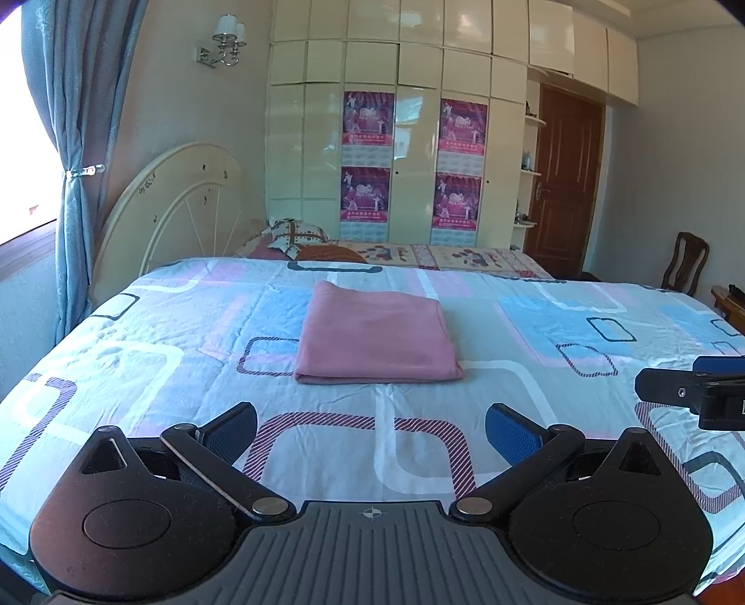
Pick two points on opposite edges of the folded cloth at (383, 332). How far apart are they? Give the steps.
Actual size: about 23.8 cm
Edges: (301, 332), (448, 332)
Size in pixels = 448 - 301 = 147 px
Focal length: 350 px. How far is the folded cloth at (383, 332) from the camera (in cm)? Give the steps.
Distance from the camera = focal length * actual size / size in pixels = 350 * 23.8 / 147 = 56.7 cm
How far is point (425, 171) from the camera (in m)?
2.570
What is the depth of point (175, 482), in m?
0.061
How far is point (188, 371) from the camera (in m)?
0.475
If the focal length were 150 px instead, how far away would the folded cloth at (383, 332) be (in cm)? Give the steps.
Distance from the camera = focal length * actual size / size in pixels = 150 * 23.8 / 147 = 24.3 cm
